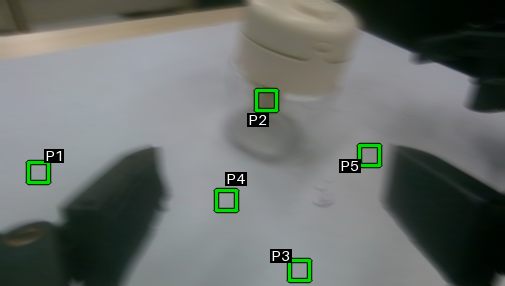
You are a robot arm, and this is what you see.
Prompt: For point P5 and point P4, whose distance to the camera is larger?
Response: point P5

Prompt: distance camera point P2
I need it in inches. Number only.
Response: 7.6

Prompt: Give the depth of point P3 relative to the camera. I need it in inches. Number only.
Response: 6.8

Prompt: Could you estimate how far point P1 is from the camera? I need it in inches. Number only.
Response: 7.2

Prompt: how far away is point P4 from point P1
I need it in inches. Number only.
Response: 5.1

